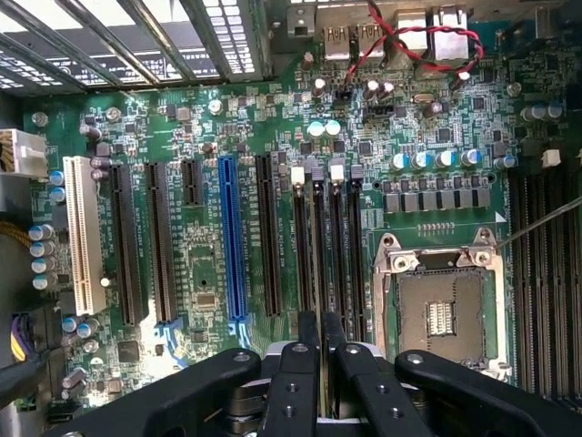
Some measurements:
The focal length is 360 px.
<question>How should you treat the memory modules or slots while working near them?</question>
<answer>Gently, without bending or forcing anything</answer>
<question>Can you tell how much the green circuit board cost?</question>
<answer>No, a photo can't show its price</answer>
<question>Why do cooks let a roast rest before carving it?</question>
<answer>Resting helps the meat hold on to its juices when it's cut.</answer>
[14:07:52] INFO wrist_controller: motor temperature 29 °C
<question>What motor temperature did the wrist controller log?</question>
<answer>29 °C</answer>
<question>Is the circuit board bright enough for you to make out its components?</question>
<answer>Yes, it's well lit</answer>
<question>how far between the CPU socket at column 442, row 309 and the point at column 106, row 382
I need it in metres. Format: JSON</question>
<answer>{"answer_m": 0.202}</answer>
